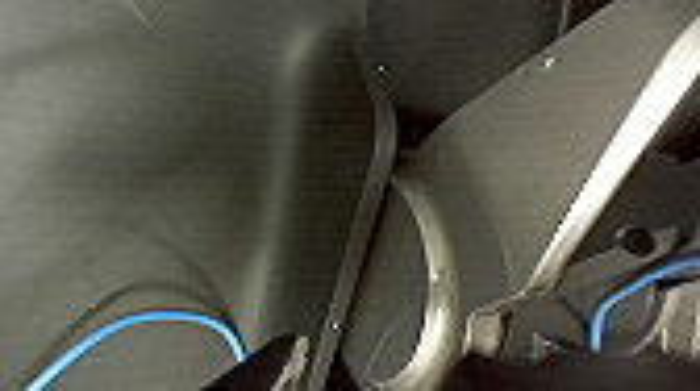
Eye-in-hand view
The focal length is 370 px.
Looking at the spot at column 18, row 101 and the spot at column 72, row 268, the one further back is the spot at column 72, row 268.
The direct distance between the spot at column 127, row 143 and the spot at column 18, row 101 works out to 3.7cm.
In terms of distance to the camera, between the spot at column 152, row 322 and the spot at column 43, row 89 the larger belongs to the spot at column 152, row 322.
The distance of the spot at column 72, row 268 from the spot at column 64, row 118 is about 6.3cm.
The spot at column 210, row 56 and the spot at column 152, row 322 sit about 12.8cm from each other.
